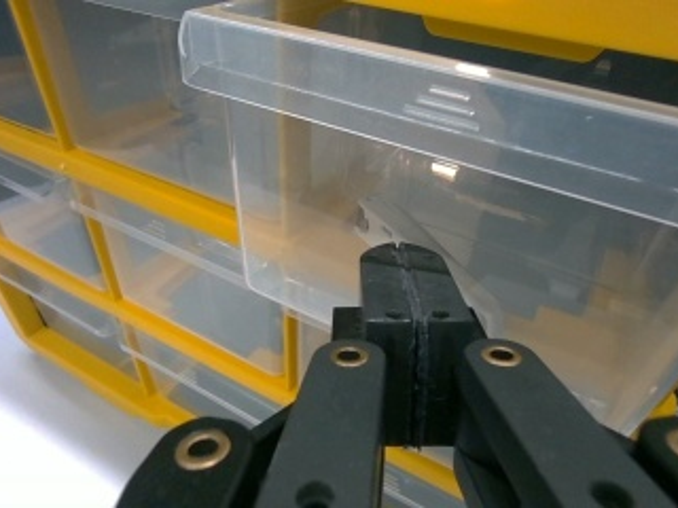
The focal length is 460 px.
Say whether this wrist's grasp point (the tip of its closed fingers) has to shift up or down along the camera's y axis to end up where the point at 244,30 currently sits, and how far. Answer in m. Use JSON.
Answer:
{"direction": "up", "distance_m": 0.059}

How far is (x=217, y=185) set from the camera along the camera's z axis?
0.598 ft

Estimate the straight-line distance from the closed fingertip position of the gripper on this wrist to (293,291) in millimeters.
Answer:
70

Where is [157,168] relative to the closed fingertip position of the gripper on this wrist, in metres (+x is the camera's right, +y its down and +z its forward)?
(-0.089, -0.042, 0.082)

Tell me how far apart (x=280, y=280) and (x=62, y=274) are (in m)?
0.188

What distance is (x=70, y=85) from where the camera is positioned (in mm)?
191

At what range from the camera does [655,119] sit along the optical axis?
0.065 meters

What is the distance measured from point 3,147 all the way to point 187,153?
0.126m

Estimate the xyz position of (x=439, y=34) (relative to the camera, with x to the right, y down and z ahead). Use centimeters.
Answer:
(2.4, -5.2, 10.7)

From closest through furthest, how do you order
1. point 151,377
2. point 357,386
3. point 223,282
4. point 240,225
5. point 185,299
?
point 357,386, point 240,225, point 223,282, point 185,299, point 151,377

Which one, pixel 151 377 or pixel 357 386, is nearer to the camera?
pixel 357 386

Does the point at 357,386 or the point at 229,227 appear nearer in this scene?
the point at 357,386

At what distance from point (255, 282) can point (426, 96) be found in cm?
11.6

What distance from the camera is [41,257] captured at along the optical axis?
0.299m

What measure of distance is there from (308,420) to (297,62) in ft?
0.232

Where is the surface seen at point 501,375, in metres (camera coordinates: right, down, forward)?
(0.025, 0.018, 0.068)

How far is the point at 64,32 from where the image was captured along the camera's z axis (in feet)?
0.579

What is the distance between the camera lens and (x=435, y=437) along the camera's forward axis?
87 mm

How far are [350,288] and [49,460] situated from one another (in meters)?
0.284

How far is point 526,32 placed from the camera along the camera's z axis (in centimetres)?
9.0

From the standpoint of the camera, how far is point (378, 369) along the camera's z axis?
0.232 ft

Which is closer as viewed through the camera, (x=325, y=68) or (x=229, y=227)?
(x=325, y=68)

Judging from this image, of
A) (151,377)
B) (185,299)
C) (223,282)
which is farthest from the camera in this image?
(151,377)

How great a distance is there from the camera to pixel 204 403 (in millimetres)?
300

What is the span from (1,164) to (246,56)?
19.6cm

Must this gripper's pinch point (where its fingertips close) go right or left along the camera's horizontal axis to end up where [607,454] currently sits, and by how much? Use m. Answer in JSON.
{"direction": "right", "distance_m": 0.018}

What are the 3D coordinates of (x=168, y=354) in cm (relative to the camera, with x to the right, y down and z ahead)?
(-9.6, 5.7, 26.5)
